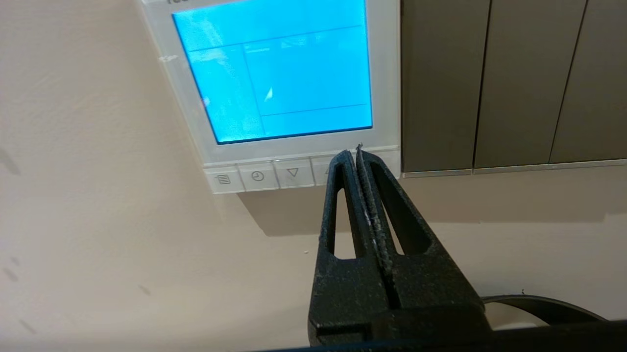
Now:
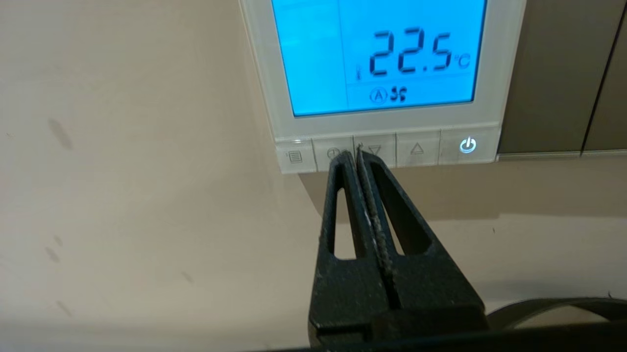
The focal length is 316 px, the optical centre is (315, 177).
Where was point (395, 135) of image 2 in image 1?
[309, 158]
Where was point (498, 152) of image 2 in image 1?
[403, 171]
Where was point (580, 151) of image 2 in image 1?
[472, 169]
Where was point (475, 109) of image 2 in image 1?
[375, 134]
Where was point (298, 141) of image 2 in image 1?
[224, 165]
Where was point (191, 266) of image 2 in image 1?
[148, 280]
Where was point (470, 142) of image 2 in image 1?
hidden
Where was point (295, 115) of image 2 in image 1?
[218, 143]
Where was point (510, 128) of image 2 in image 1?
[409, 151]
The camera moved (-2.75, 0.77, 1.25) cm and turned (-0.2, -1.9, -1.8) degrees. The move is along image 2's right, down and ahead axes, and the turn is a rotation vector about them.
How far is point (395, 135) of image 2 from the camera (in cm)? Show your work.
Match in image 1: (309, 158)
Lens distortion: small
With the camera's turn undone = (309, 158) rotated by (0.2, 1.9, 1.8) degrees = (320, 157)
Parallax in x = 320 − 395 = -75 px
Pixels from centre = 320 − 315 = 5 px
Depth = (focal length × move right − pixels from centre × move ahead) / parallax = (316 × (-2.75) − 5 × 1.25) / (-75) = (-869 − 6.25) / (-75) = -875.25 / (-75) = 11.7 cm
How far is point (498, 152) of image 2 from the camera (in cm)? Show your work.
Match in image 1: (403, 171)
Lens distortion: small
With the camera's turn undone = (403, 171) rotated by (0.2, 1.9, 1.8) degrees = (415, 173)
Parallax in x = 415 − 498 = -83 px
Pixels from centre = 415 − 315 = 100 px
Depth = (focal length × move right − pixels from centre × move ahead) / parallax = (316 × (-2.75) − 100 × 1.25) / (-83) = (-869 − 125) / (-83) = -994 / (-83) = 12.0 cm
